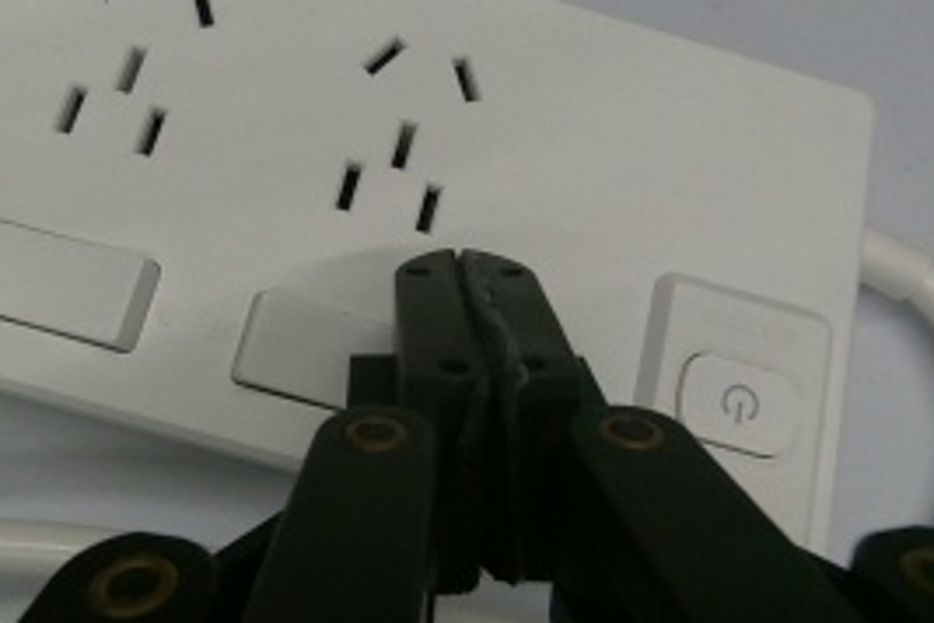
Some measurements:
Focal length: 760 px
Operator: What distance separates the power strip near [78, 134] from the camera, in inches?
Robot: Roughly 4.5 in
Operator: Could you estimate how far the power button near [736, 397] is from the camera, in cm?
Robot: Roughly 11.2 cm
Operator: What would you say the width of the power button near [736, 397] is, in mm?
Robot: Roughly 13 mm
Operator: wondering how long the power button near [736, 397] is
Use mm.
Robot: Roughly 18 mm
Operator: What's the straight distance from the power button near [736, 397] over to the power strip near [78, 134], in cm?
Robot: Roughly 10.6 cm
